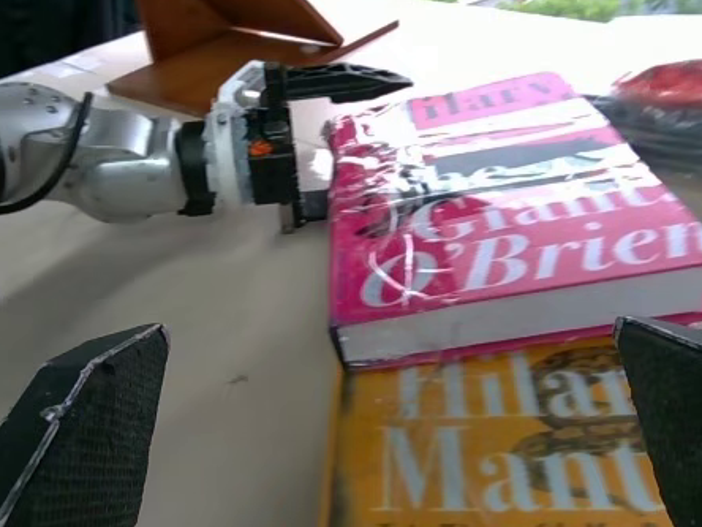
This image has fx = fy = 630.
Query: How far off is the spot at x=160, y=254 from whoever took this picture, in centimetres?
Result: That's 37.6 centimetres.
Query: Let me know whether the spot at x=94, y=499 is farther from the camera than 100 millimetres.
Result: No
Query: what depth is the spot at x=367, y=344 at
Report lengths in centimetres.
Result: About 25.0 centimetres.
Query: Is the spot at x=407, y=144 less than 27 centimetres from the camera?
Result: No
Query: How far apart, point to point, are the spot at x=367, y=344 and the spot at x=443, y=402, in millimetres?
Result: Around 37 millimetres.
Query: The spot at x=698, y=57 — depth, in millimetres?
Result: The spot at x=698, y=57 sits about 395 millimetres away.
